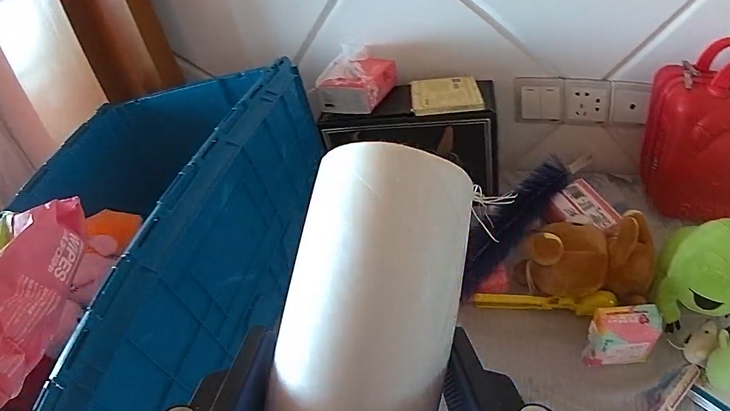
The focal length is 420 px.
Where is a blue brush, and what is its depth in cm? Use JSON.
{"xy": [506, 221], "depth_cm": 54.9}
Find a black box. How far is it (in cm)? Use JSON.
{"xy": [464, 138], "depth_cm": 59.6}
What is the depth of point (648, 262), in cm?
42.1
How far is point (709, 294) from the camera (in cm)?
31.3
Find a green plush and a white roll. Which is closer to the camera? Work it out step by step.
Green plush: pixel (710, 267), depth ≈ 30.7 cm
White roll: pixel (370, 314), depth ≈ 9.3 cm
Compare the depths: 9.3 < 30.7
Closer: white roll
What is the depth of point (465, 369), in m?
0.095
